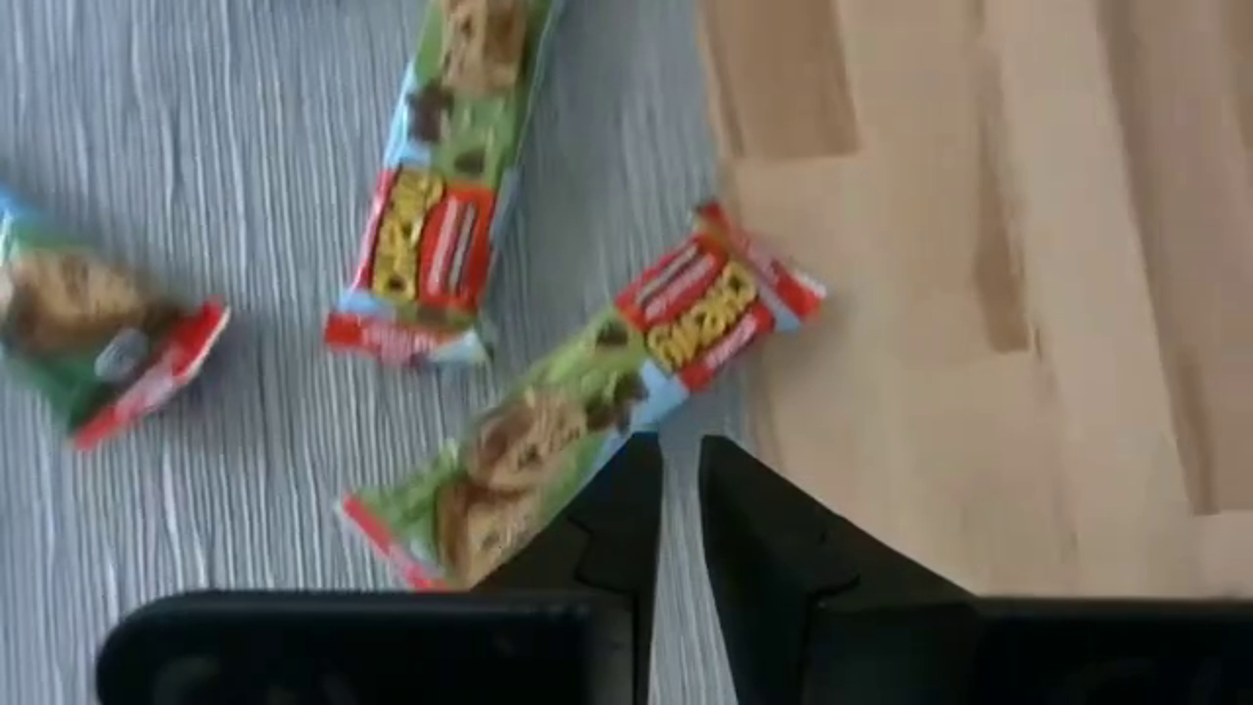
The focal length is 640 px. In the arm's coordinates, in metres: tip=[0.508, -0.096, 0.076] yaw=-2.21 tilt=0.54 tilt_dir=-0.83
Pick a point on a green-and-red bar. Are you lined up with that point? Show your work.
Green-and-red bar: at (586, 400)
Spot straight below the gripper: (644, 472)
Offset right in the image ≈ -0.016 m
Offset up in the image ≈ 0.017 m
Image right, in the arm's axes = (cos(yaw), sin(yaw)) = (cos(-2.21), sin(-2.21)) = (-0.597, -0.803)
Image up, in the arm's axes = (-sin(yaw), cos(yaw)) = (0.803, -0.597)
Move = offset right × image right + offset up × image up = -0.016 × (-0.597, -0.803) + 0.017 × (0.803, -0.597) = (0.023, 0.003) m
Goal = tip + move = (0.508, -0.096) + (0.023, 0.003) = (0.531, -0.093) m
Distance to move = √(0.023² + 0.003²) = 0.023 m
Lined up (within 0.02 m)? 0.023 ≥ 0.02, so no
